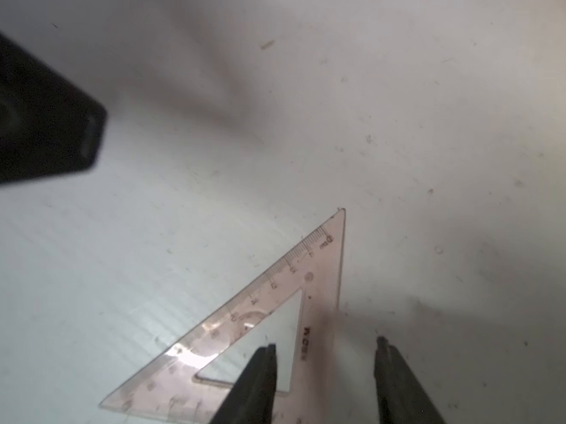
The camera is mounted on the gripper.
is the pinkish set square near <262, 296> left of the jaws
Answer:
yes
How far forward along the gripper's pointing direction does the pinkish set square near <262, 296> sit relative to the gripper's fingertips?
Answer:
Close to 1.0 inches.
